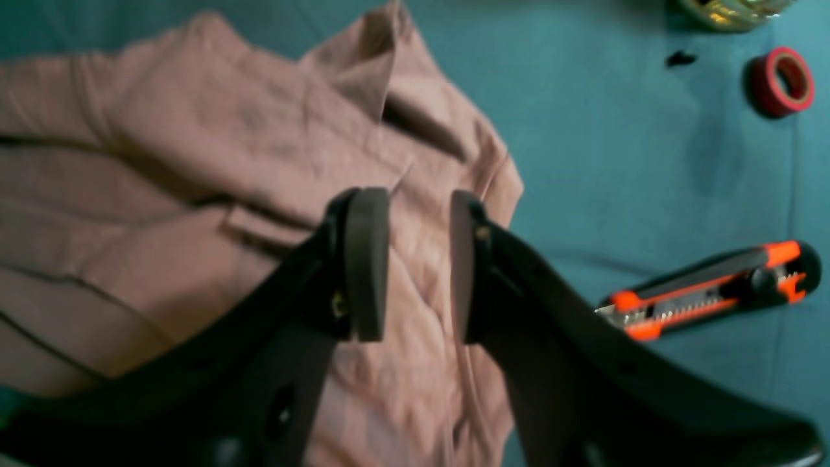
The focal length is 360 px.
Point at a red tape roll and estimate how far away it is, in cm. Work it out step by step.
Location: (781, 80)
Edge pixels: (767, 54), (796, 112)
Apparent span = sqrt((796 - 767)**2 + (112 - 54)**2) = 65 px
Actual span ~ 4.5 cm
Distance from the camera = focal length * actual span / apparent span = 360 * 4.5 / 65 = 24.9 cm
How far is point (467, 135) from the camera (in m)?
0.221
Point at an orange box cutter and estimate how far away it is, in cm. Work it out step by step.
Location: (707, 292)
Edge pixels: (701, 263), (715, 318)
Apparent span = sqrt((715 - 701)**2 + (318 - 263)**2) = 57 px
Actual span ~ 3.5 cm
Distance from the camera = focal length * actual span / apparent span = 360 * 3.5 / 57 = 22.1 cm
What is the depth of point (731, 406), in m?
0.046
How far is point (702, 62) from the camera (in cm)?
24.8
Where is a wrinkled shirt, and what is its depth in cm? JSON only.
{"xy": [194, 182], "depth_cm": 20.1}
